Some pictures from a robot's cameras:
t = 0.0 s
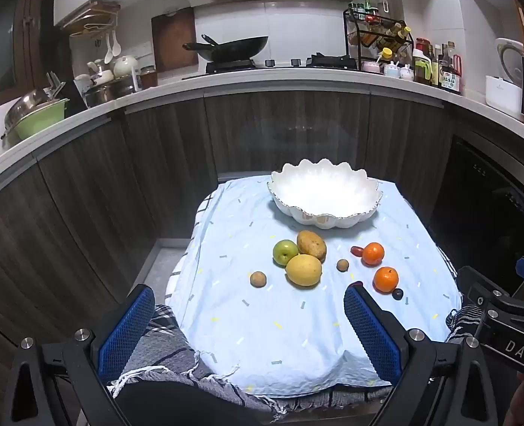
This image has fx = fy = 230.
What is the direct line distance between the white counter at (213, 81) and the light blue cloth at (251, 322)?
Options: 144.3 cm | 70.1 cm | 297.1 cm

70.1 cm

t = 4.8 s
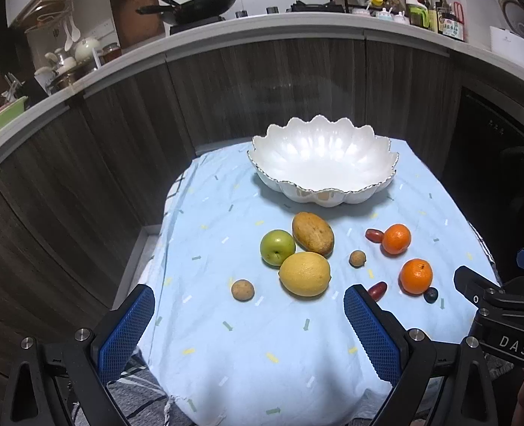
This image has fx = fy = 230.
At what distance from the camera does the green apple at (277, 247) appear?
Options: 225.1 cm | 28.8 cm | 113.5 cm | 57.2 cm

28.8 cm

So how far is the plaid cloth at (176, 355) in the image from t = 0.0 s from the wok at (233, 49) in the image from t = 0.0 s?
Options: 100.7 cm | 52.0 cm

100.7 cm

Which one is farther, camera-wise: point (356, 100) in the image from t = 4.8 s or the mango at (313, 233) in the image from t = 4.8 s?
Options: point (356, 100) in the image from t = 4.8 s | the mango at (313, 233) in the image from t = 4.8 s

point (356, 100) in the image from t = 4.8 s

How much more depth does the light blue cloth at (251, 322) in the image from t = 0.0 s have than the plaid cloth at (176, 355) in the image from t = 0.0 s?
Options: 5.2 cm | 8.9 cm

8.9 cm

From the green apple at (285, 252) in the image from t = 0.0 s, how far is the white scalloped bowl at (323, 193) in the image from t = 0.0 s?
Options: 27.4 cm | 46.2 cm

27.4 cm

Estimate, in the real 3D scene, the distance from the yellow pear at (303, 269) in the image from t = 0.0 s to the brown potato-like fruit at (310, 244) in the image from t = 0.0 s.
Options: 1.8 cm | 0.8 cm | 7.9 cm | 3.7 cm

7.9 cm

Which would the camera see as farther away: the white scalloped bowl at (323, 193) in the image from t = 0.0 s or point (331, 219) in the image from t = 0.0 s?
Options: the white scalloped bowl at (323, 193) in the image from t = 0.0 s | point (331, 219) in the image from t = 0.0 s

the white scalloped bowl at (323, 193) in the image from t = 0.0 s

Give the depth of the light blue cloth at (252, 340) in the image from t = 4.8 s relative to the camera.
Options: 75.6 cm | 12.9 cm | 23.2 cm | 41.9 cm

23.2 cm

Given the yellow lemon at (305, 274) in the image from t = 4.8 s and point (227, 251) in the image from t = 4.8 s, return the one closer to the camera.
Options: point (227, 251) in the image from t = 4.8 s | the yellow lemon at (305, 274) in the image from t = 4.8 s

the yellow lemon at (305, 274) in the image from t = 4.8 s

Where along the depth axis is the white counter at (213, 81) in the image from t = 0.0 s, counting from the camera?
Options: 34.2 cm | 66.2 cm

66.2 cm

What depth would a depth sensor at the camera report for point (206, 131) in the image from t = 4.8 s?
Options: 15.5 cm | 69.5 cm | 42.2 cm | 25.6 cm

69.5 cm

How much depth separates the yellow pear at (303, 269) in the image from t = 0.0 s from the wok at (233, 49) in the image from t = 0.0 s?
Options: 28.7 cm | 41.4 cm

41.4 cm

